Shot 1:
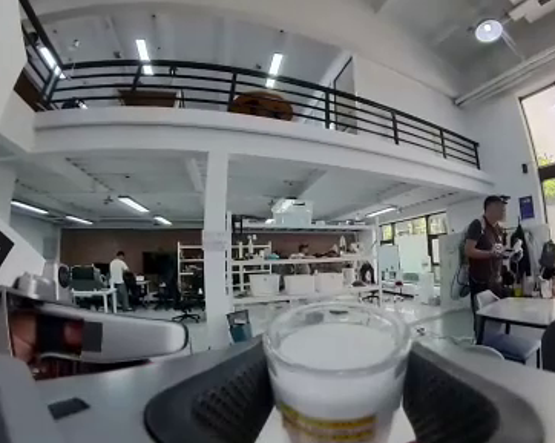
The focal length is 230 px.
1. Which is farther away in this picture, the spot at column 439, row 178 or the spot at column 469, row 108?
The spot at column 469, row 108.
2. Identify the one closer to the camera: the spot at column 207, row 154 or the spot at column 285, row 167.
The spot at column 207, row 154.
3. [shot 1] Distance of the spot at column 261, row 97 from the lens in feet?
10.8 ft.
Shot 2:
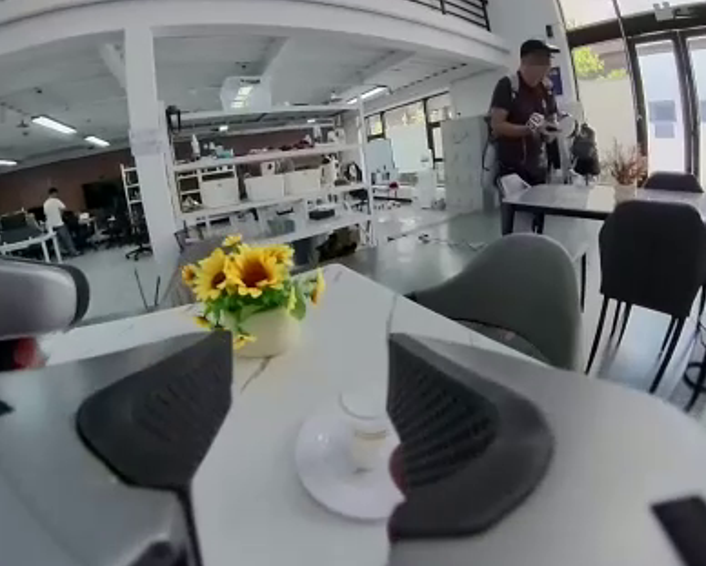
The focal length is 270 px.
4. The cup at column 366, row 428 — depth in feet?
1.0 ft.
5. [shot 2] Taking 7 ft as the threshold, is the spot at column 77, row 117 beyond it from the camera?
Yes.
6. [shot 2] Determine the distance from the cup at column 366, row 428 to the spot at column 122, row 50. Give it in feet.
12.5 ft.
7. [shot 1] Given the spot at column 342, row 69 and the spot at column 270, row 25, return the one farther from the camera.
The spot at column 342, row 69.
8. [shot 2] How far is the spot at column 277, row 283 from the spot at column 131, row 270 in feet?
16.3 ft.
